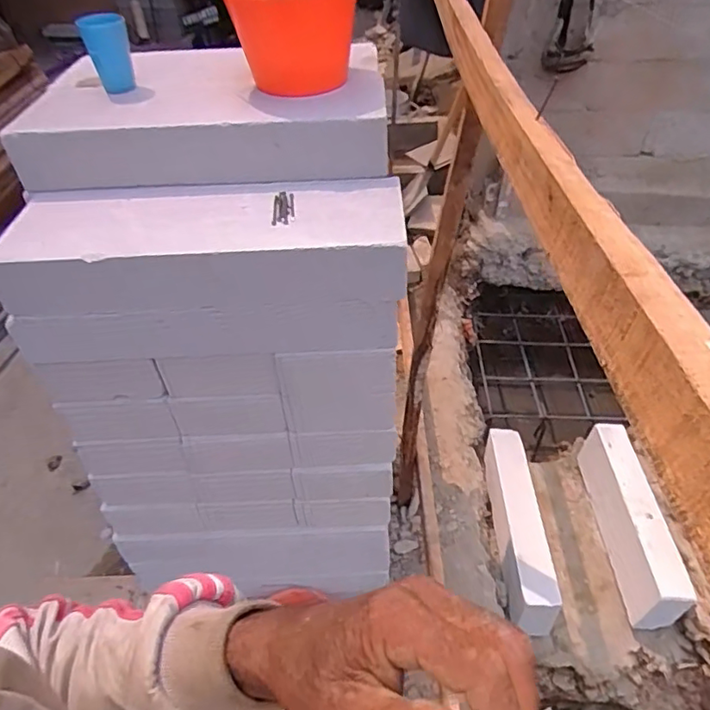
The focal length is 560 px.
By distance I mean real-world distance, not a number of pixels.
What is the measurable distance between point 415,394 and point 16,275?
918mm

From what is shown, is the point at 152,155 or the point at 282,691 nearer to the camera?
the point at 282,691

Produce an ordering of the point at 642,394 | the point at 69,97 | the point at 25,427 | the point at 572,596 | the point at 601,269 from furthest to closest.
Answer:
the point at 25,427 → the point at 572,596 → the point at 69,97 → the point at 601,269 → the point at 642,394

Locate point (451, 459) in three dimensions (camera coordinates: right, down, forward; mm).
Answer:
(328, 353, 1875)

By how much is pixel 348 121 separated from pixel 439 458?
1.266 meters

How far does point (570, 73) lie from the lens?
98.01 inches

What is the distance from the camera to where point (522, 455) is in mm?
1841

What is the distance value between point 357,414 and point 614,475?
127.4 cm

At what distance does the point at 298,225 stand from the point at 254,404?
0.343 meters

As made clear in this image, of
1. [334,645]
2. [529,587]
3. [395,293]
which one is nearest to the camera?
[334,645]

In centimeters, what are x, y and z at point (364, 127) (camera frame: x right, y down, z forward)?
(1.5, -35.9, 87.2)

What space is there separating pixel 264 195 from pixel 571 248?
587 millimetres

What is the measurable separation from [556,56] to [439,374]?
154.9cm

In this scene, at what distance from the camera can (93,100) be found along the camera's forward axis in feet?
3.073

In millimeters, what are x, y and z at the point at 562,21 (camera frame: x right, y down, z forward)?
(898, -1447, 2364)

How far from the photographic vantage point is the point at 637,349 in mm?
316

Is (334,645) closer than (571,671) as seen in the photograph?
Yes

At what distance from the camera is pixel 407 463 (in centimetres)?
159.3

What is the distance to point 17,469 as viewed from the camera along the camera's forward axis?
186.5cm

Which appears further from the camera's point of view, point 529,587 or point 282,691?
point 529,587

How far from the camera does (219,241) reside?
0.786 meters

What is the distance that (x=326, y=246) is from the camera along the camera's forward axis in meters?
0.773

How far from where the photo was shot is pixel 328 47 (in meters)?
1.012
